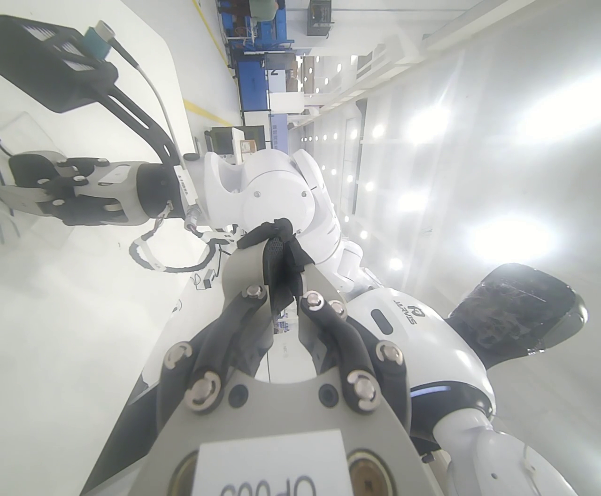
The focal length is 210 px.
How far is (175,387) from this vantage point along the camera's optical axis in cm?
6.5

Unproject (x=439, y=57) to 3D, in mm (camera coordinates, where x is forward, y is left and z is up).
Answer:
(3699, -2653, 3343)

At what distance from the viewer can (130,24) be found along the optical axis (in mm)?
426

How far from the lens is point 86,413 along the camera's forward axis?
0.271 m

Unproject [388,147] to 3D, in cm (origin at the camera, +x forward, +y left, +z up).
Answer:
(489.4, -231.2, 231.5)

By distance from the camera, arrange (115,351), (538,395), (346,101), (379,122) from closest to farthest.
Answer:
1. (115,351)
2. (538,395)
3. (379,122)
4. (346,101)

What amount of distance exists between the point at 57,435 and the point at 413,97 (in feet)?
19.009

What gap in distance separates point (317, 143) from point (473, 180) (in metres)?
4.518

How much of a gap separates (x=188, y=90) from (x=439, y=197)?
4461 millimetres

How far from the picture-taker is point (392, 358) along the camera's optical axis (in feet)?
0.234

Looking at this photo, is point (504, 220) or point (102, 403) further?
point (504, 220)

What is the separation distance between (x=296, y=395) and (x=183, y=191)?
0.189m

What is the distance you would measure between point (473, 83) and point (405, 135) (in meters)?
1.249

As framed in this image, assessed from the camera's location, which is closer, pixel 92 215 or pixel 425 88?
pixel 92 215

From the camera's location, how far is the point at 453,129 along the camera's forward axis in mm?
3660

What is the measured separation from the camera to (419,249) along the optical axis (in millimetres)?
4571

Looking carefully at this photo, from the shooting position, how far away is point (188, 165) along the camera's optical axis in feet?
0.647

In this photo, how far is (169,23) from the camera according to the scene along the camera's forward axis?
6.886 feet

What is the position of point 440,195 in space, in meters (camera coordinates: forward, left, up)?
(4.015, -2.896, 0.981)

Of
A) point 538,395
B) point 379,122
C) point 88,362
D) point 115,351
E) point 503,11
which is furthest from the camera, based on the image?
point 379,122

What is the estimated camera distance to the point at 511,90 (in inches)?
115.77

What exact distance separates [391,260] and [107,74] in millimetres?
5837

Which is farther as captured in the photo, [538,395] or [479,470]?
[538,395]
